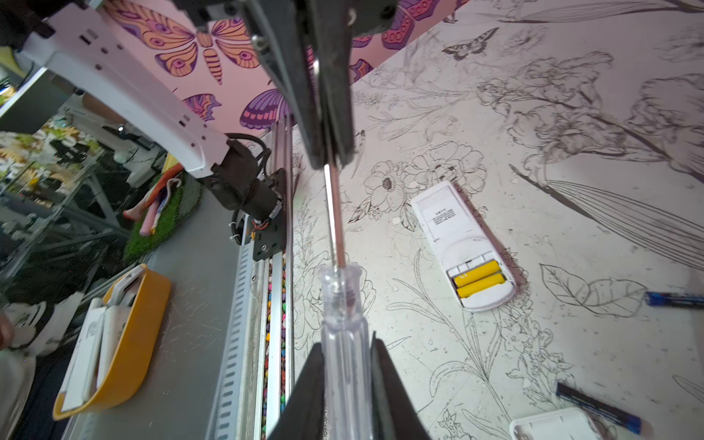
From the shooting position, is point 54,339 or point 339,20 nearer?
point 339,20

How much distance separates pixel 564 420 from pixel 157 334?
0.62m

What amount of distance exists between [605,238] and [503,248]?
0.08m

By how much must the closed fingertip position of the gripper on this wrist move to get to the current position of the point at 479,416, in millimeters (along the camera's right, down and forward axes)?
(112, 108, 112)

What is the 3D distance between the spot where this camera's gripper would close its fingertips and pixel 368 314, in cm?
21.6

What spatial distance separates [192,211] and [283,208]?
0.37 meters

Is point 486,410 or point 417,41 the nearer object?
point 486,410

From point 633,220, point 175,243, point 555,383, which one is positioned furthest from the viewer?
point 175,243

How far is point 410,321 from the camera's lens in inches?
10.67

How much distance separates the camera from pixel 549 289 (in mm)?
223

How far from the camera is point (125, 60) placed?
0.28 m

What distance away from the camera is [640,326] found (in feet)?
0.61

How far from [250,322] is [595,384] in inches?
15.49

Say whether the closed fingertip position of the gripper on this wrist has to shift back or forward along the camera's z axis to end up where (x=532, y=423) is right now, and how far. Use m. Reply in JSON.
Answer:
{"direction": "forward", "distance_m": 0.093}

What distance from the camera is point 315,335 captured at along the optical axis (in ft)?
1.05

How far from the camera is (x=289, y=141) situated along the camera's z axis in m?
0.61

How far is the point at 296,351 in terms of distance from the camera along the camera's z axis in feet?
1.06

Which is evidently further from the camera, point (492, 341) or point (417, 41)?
point (417, 41)

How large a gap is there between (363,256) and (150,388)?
441 mm

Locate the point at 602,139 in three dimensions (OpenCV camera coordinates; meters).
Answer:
(0.268, -0.073, 0.258)

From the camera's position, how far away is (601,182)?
240 millimetres

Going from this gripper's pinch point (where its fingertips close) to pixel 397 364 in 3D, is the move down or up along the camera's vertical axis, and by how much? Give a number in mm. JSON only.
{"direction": "down", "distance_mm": 95}

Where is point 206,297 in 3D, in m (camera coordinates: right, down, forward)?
(-0.266, 0.150, 0.475)

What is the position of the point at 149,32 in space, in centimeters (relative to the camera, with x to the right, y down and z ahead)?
(-41.3, -35.9, 52.2)

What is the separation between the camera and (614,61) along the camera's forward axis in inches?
11.46

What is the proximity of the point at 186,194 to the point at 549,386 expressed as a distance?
84.1cm

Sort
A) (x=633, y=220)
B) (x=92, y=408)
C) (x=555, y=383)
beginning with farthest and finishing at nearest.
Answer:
(x=92, y=408) > (x=633, y=220) > (x=555, y=383)
